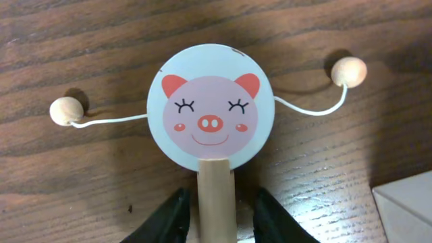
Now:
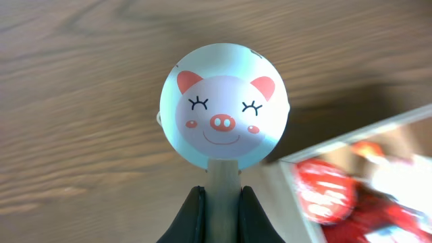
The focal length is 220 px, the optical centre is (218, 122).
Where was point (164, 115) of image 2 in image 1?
moved
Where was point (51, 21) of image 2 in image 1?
out of view
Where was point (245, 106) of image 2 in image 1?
moved
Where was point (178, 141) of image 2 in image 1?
moved
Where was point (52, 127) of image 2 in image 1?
out of view
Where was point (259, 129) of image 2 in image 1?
moved
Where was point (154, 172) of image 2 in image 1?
[66, 194]
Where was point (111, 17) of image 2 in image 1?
out of view
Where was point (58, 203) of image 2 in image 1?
out of view
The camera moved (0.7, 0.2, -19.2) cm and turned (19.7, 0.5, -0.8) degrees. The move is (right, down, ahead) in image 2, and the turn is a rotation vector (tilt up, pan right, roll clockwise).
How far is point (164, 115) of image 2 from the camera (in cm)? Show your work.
In image 1: it moved, so can't triangulate
Estimated depth ≈ 8.5 cm
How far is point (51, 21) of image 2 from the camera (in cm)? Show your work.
In image 1: out of view, so can't triangulate
Estimated depth ≈ 34.3 cm
